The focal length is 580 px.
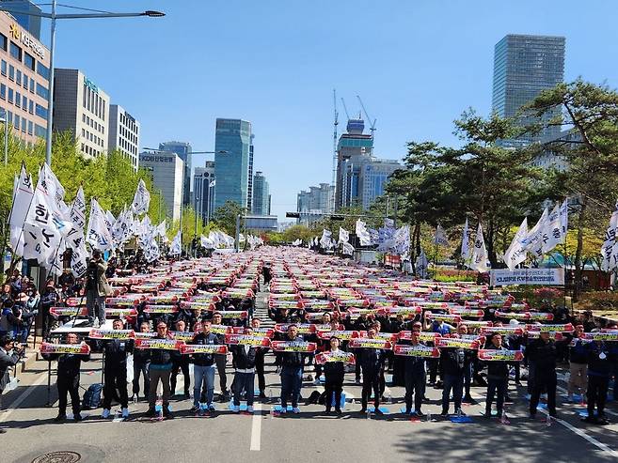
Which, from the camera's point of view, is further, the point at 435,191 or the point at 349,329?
the point at 435,191

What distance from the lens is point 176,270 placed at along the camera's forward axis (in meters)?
34.9

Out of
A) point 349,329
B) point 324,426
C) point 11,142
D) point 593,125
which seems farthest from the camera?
point 11,142

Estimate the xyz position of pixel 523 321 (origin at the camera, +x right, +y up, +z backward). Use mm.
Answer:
(7007, -2951, -19068)

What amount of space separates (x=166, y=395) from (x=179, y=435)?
3.79ft

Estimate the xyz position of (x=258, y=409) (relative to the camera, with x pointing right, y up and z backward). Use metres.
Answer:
(-1.01, -3.54, -11.55)

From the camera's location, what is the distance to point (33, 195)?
46.4ft

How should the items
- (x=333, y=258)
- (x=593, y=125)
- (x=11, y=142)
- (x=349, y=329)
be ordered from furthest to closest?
(x=333, y=258) → (x=11, y=142) → (x=593, y=125) → (x=349, y=329)

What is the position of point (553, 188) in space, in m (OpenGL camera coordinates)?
(13.16, 2.33, -31.42)

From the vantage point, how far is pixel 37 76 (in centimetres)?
7522

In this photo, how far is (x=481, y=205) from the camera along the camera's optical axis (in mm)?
38103

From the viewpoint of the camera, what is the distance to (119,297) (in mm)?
18792

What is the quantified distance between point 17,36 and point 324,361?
229ft

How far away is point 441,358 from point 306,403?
9.82 ft

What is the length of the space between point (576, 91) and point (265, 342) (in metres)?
22.0

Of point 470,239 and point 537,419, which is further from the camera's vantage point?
point 470,239

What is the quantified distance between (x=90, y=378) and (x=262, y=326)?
25.0 feet

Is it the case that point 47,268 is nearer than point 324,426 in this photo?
No

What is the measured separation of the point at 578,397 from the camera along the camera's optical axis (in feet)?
43.9

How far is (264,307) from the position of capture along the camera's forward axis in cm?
2730

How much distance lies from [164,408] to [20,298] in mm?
10136

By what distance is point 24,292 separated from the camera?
20.3 m

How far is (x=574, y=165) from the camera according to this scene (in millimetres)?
31121
